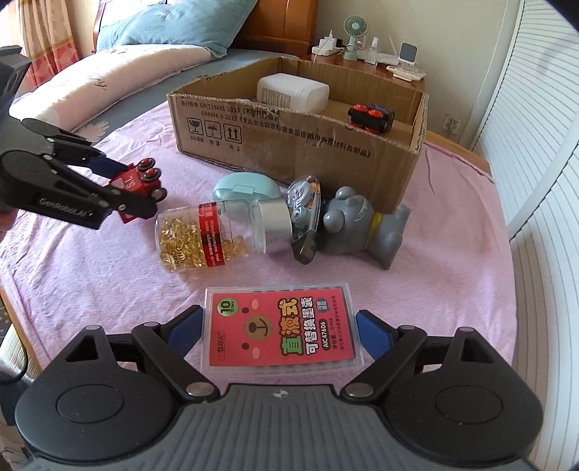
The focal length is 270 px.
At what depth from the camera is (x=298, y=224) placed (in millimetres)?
184

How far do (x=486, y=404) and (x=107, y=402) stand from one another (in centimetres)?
8.8

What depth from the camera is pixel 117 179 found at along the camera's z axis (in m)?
0.199

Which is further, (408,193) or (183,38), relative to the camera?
(183,38)

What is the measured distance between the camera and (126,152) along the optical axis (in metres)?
0.298

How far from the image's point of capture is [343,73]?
34.8cm

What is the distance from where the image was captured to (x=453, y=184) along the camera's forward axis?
0.941ft

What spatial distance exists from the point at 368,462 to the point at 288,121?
218 mm

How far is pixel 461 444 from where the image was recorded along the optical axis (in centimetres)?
3.2

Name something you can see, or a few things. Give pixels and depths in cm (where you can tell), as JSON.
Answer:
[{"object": "pale blue case", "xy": [245, 188], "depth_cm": 22.2}, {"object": "train", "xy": [139, 181], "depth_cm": 20.0}, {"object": "clear tape dispenser", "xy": [305, 213]}, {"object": "red label", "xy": [282, 325], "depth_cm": 12.9}]

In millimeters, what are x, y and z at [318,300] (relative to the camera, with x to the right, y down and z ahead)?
(20, 27, 138)

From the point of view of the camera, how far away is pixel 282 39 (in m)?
0.888

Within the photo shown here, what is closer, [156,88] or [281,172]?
[281,172]

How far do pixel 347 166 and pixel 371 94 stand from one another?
0.798 feet

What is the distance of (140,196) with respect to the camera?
0.192m

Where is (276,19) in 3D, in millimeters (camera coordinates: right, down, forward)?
(-17, -975, 834)

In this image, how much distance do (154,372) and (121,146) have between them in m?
0.354

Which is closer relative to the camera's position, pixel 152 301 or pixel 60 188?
pixel 60 188
